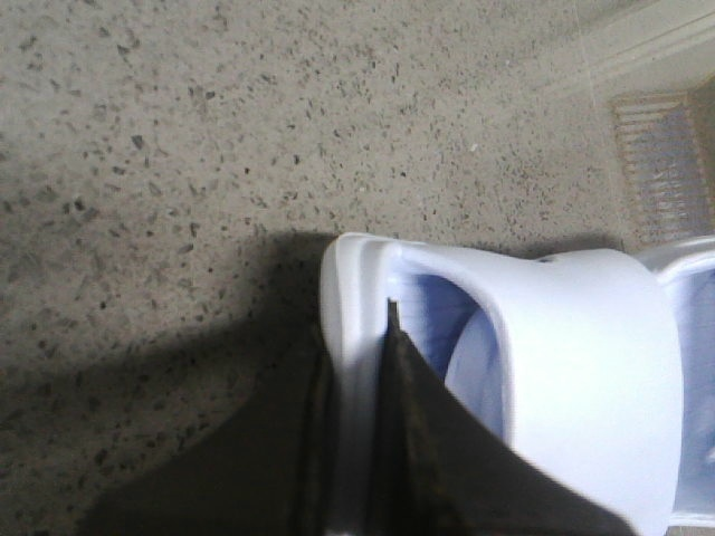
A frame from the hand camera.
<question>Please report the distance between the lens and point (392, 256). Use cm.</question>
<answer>The depth is 14.5 centimetres.</answer>
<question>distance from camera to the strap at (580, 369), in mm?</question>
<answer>Close to 164 millimetres.</answer>
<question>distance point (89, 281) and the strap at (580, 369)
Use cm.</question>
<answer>It comes to 13.4 centimetres.</answer>
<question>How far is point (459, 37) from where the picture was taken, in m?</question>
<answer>It's 0.251 metres away.</answer>
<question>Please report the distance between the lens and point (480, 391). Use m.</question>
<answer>0.162 metres, roughly.</answer>
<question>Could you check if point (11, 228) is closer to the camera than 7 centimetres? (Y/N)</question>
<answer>N</answer>
